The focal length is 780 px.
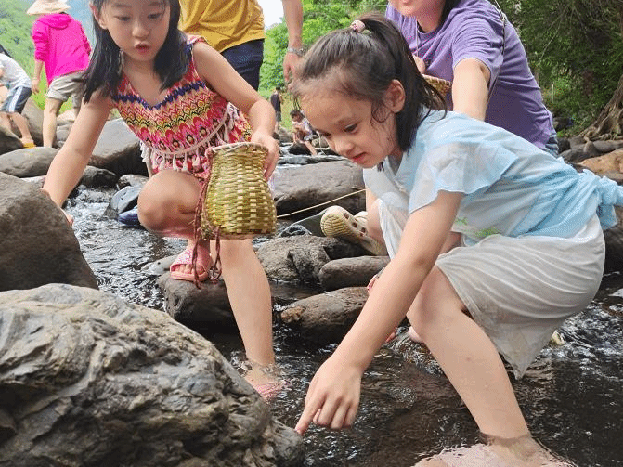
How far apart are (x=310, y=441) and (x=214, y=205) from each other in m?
0.74

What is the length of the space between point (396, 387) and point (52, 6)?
7.79m

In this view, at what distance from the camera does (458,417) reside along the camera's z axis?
210 centimetres

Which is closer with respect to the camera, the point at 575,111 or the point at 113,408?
the point at 113,408

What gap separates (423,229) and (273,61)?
43786mm

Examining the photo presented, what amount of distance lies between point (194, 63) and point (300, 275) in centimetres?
133

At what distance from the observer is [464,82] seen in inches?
102

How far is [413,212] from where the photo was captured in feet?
5.90

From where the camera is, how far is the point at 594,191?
2.17 metres

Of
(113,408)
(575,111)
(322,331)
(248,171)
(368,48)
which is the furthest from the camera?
(575,111)

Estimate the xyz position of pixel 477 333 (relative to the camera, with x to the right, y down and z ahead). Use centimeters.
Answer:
(39, 24, 184)

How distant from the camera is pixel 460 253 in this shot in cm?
203

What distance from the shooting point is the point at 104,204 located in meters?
6.83

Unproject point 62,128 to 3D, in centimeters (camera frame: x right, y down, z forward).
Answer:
(-447, -189, 1394)

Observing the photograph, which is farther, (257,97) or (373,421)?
(257,97)

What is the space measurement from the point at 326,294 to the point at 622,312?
1.17 metres

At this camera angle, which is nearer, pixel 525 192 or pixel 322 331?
pixel 525 192

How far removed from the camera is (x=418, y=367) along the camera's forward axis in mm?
2562

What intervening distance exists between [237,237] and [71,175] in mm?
1018

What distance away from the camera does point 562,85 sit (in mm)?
25542

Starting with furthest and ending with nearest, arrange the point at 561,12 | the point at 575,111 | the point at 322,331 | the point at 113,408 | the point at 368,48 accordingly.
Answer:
the point at 575,111 → the point at 561,12 → the point at 322,331 → the point at 368,48 → the point at 113,408

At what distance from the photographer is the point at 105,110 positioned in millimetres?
2997

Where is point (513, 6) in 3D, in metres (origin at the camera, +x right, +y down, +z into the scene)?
(4.93, -5.54, 18.92)
